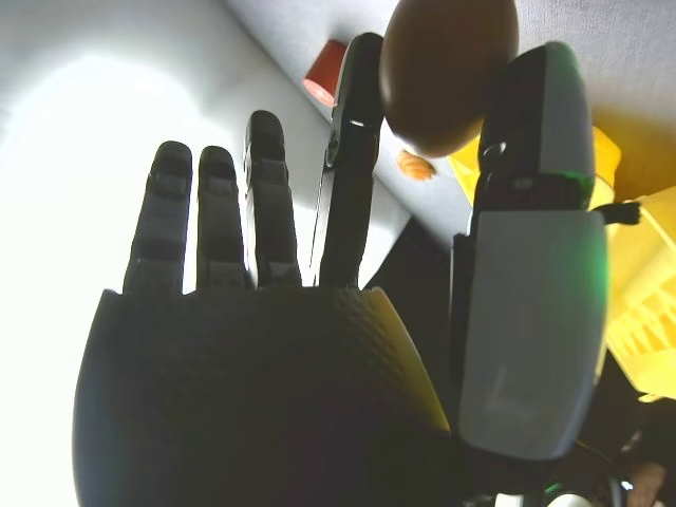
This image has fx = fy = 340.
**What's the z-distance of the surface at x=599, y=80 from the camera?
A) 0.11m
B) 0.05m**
A

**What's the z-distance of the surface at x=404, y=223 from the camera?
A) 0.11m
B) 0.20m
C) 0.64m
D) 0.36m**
C

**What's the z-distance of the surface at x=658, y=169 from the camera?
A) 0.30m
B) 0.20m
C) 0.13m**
C

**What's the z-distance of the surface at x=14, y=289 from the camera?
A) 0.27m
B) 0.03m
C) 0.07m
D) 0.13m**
A

